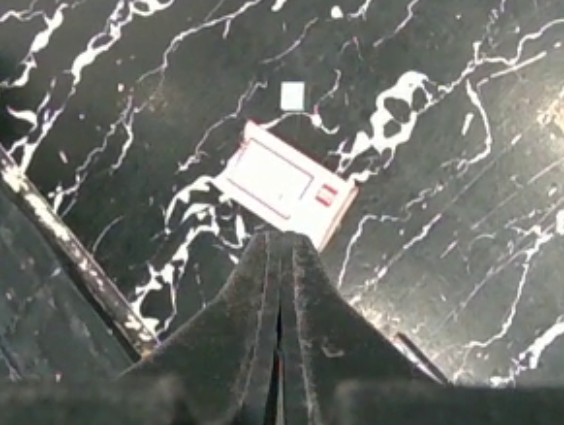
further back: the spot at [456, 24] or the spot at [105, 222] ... The spot at [105, 222]
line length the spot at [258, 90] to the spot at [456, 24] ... 110 mm
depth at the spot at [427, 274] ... 379 mm
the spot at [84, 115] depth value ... 446 mm
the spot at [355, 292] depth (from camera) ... 391 mm
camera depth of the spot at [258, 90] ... 411 mm
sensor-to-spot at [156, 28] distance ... 432 mm
